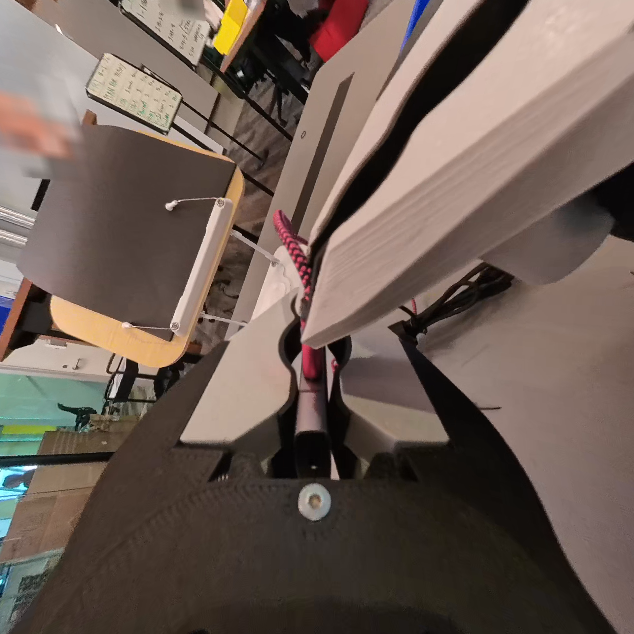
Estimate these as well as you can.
Q1. what is distance of the surface at (266, 172) to the camera
A) 5.3 m
B) 2.8 m
C) 10.1 m
A1. B

Q2. In this image, which is closer: the surface at (153, 112) or the surface at (602, 279)?
A) the surface at (602, 279)
B) the surface at (153, 112)
A2. A

Q3. Less than 0.89 m between the lens and the surface at (343, 122)?
A) Yes
B) No
A3. A

Q4. the surface at (201, 39) further from lens than the surface at (40, 510)
A) No
B) Yes
A4. A

Q5. Estimate, in the real 3D scene, the distance from the surface at (266, 172) to the surface at (201, 39).
A) 0.6 m
B) 1.5 m
C) 2.3 m
D) 0.9 m
A5. B

